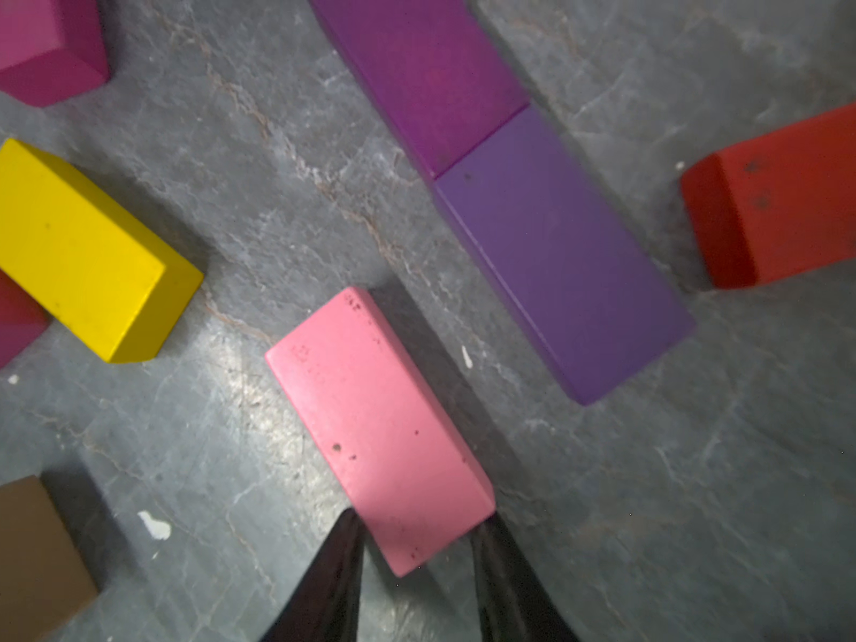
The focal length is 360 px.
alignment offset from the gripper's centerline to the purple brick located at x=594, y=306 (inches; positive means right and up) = (2, 2)
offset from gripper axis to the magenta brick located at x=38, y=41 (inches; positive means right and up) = (-4, 4)
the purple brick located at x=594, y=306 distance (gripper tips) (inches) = 3
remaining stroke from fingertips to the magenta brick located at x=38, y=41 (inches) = 2
